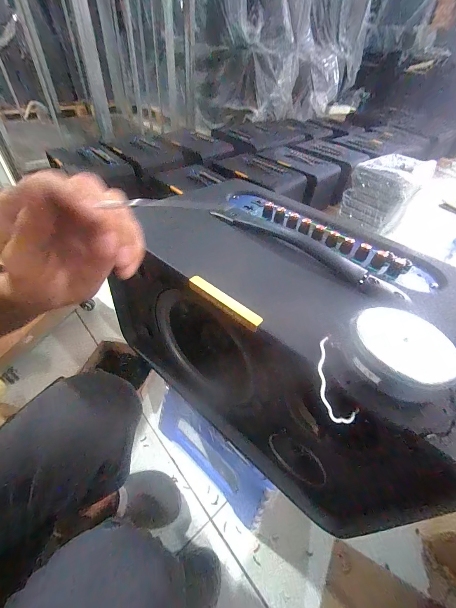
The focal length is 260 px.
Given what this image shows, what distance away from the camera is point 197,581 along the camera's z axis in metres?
0.477

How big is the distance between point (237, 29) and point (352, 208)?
127.3 centimetres

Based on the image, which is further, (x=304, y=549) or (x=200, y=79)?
(x=200, y=79)

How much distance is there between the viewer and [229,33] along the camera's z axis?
167.2 centimetres

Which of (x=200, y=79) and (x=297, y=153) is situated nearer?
(x=297, y=153)

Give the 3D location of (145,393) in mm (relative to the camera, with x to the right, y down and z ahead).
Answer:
(-230, 248, 729)

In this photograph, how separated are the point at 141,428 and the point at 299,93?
2525mm

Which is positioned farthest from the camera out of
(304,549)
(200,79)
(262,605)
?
(200,79)

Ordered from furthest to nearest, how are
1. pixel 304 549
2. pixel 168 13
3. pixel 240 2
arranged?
pixel 168 13 → pixel 240 2 → pixel 304 549

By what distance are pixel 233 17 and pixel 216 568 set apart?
8.057ft

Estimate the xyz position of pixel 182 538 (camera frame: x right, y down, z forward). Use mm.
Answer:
(-97, 496, 555)

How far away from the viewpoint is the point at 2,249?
16.6 centimetres

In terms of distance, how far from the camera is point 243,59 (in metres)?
1.697

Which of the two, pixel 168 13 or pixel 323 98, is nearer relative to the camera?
pixel 168 13

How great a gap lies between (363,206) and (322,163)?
1.069ft

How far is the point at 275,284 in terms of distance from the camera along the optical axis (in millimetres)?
342

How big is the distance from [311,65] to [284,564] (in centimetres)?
263.3

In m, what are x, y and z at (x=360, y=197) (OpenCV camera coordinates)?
(0.678, -0.543, 1.339)

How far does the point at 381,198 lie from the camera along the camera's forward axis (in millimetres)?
1276

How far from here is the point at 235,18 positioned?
5.193 ft

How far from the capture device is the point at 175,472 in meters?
0.633

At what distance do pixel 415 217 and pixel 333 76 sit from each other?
1209 millimetres

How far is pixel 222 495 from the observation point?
0.606 meters
